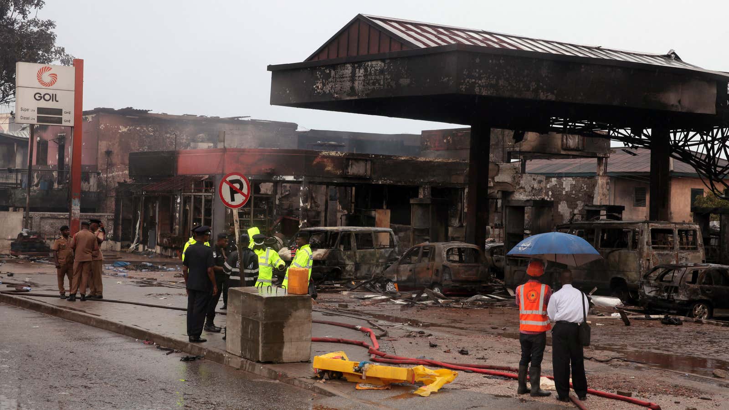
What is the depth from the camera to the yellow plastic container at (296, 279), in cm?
987.5
